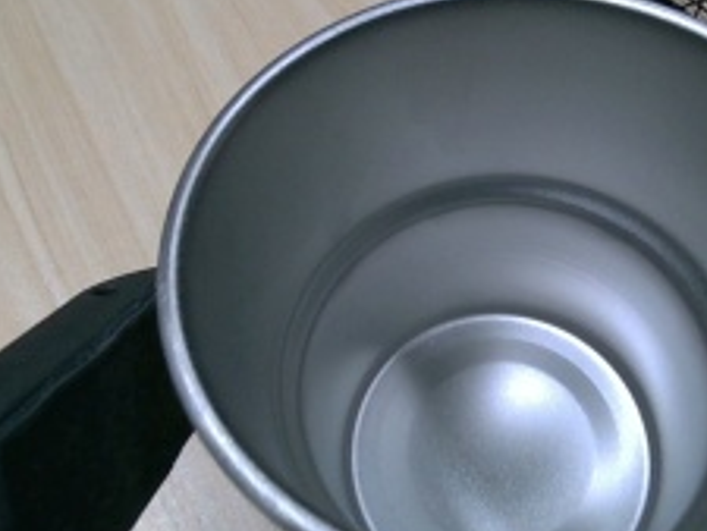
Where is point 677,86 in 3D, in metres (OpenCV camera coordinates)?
(0.040, -0.022, 0.079)

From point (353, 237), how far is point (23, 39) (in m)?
0.183

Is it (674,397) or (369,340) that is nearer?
(674,397)

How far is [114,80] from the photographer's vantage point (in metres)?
0.219

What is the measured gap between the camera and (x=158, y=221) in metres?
0.187

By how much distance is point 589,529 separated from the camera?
0.339 feet

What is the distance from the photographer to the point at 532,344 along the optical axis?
121mm

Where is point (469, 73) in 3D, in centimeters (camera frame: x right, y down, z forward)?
(1.7, -2.9, 10.0)

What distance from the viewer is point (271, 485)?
5.3cm

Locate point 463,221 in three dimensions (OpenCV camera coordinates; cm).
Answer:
(1.8, -0.7, 10.8)

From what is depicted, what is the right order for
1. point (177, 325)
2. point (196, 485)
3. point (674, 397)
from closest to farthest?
point (177, 325)
point (674, 397)
point (196, 485)

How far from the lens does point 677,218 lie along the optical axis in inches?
3.48

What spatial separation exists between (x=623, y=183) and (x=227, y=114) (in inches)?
2.15

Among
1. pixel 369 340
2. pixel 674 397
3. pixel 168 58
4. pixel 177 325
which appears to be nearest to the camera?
pixel 177 325

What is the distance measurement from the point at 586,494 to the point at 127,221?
13.4 cm

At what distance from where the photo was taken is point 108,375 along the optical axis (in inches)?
2.92

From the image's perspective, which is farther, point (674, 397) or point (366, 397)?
point (366, 397)

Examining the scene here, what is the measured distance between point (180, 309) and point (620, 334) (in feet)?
0.239

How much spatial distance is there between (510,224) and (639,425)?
0.039m

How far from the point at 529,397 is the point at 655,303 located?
0.101ft

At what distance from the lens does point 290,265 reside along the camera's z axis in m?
0.093

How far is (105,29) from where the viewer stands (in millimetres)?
232

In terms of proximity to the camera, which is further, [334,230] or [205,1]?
[205,1]
